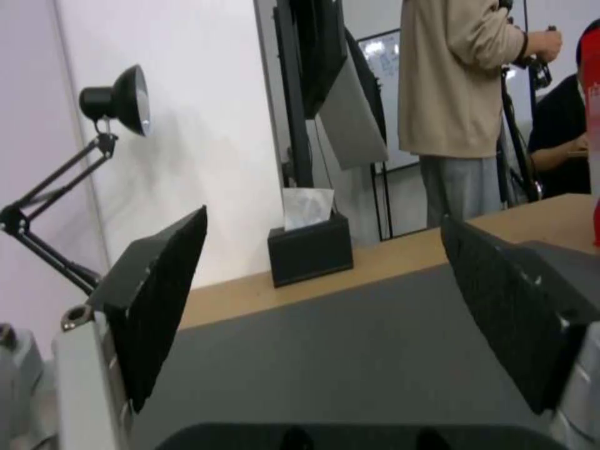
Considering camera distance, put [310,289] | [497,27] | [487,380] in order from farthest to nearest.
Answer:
[497,27] > [310,289] > [487,380]

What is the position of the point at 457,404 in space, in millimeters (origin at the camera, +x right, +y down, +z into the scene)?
(163, 137, 309)

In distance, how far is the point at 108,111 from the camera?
27.24 inches

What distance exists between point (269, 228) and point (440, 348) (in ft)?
1.962

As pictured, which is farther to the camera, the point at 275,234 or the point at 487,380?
the point at 275,234

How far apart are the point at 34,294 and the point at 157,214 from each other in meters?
0.390

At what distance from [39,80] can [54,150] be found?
143 mm

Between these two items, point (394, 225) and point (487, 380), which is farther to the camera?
point (394, 225)

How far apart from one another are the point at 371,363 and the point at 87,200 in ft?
2.815

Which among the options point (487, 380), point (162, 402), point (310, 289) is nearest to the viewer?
point (487, 380)

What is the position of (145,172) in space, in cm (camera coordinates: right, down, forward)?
(-45.1, -11.8, 89.0)

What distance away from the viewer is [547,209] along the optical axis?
2.690 ft

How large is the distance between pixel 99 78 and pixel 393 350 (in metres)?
0.940

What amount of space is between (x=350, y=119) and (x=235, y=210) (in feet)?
4.232

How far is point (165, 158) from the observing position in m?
0.888

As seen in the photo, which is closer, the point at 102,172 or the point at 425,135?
the point at 102,172

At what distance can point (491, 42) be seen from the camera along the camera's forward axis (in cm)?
108.2

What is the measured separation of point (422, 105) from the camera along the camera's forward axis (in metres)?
1.286

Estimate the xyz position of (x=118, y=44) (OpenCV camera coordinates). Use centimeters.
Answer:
(-51.0, -38.4, 85.3)

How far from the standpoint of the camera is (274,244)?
0.734 meters

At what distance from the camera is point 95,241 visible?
0.872 m

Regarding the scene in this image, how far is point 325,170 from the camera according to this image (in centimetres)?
319.1

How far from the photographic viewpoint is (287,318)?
1.888ft
